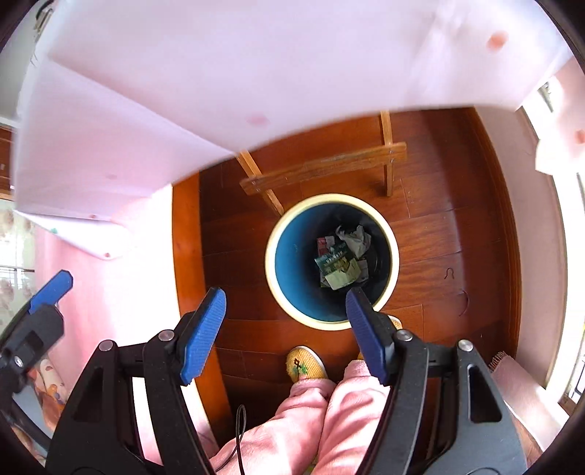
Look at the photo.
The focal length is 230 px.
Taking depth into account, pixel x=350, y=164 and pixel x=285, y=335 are 54 cm apart.
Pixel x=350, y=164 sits 50 cm from the camera.
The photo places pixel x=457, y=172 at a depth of 55 cm.
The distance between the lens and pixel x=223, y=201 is 80 cm.
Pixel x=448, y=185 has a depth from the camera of 56 cm.
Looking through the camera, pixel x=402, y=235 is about 61 cm away.
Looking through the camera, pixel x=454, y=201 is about 55 cm away.
